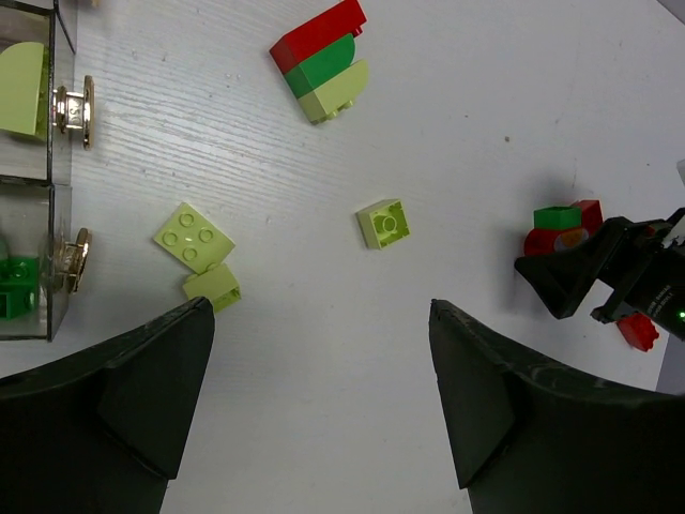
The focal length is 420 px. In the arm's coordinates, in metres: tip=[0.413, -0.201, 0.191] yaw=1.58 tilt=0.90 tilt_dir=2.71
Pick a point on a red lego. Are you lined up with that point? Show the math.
Red lego: pixel (344, 20)
Going straight down, the gripper lands at: (223, 266)
Offset right in the image ≈ 0.083 m
Offset up in the image ≈ 0.168 m
Image right, in the arm's axes = (cos(yaw), sin(yaw)) = (cos(1.58), sin(1.58)) = (-0.009, 1.000)
Image up, in the arm's axes = (-sin(yaw), cos(yaw)) = (-1.000, -0.009)
Move = offset right × image right + offset up × image up = 0.083 × (-0.009, 1.000) + 0.168 × (-1.000, -0.009) = (-0.169, 0.081) m
New position = tip + move = (0.413, -0.201) + (-0.169, 0.081) = (0.244, -0.120) m
Distance to move = √((-0.169)² + 0.081²) = 0.187 m
Lined up (within 0.02 m)? 0.187 ≥ 0.02, so no
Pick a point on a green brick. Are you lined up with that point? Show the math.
Green brick: pixel (383, 225)
Going straight down, the gripper lands at: (223, 266)
Offset right in the image ≈ 0.129 m
Offset up in the image ≈ 0.027 m
Image right, in the arm's axes = (cos(yaw), sin(yaw)) = (cos(1.58), sin(1.58)) = (-0.009, 1.000)
Image up, in the arm's axes = (-sin(yaw), cos(yaw)) = (-1.000, -0.009)
Move = offset right × image right + offset up × image up = 0.129 × (-0.009, 1.000) + 0.027 × (-1.000, -0.009) = (-0.028, 0.129) m
New position = tip + move = (0.413, -0.201) + (-0.028, 0.129) = (0.385, -0.072) m
Distance to move = √((-0.028)² + 0.129²) = 0.132 m
Lined up (within 0.02 m)? 0.132 ≥ 0.02, so no
